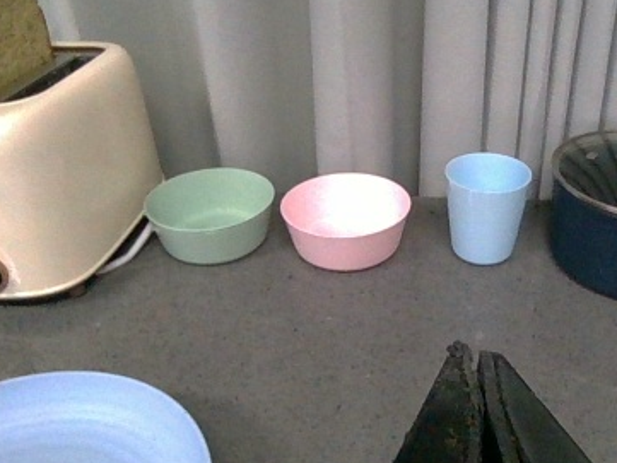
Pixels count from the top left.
Prompt: how much deeper in the frame is point x=532, y=31 than point x=289, y=450
[millimeters]
Response: About 162 millimeters

Prompt: Find a blue cup. Give the pixel, then the depth in millimeters. Answer 'can't see it' if you can't see it.
Response: x=487, y=207, 559 millimeters

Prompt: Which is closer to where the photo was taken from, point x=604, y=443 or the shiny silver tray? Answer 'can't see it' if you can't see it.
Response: can't see it

